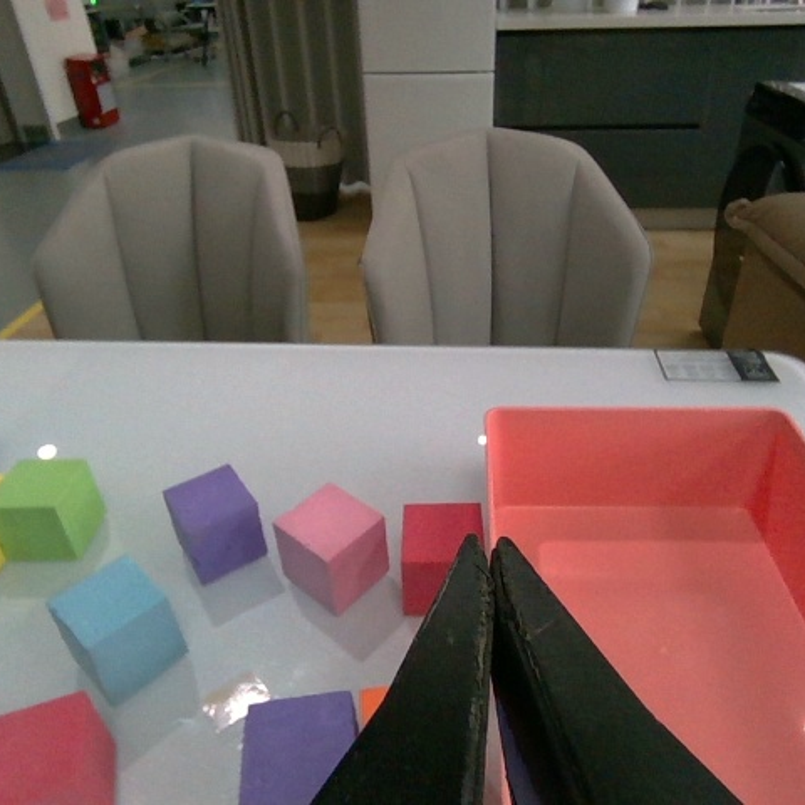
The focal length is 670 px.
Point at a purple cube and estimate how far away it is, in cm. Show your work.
Position in the image: (210, 507)
Endpoints: (196, 478), (240, 565)
Apparent size = √((240 − 196)² + (565 − 478)²) = 97 px
Actual size ≈ 7.9 cm
Distance = focal length × actual size ÷ apparent size = 670 × 7.9 ÷ 97 = 54.6 cm
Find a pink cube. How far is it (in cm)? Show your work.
Position in the image: (329, 537)
Endpoints: (298, 506), (370, 586)
Apparent size = √((370 − 298)² + (586 − 506)²) = 108 px
Actual size ≈ 8.4 cm
Distance = focal length × actual size ÷ apparent size = 670 × 8.4 ÷ 108 = 52.1 cm
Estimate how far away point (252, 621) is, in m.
0.508
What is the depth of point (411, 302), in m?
1.073
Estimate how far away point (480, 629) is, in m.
0.078
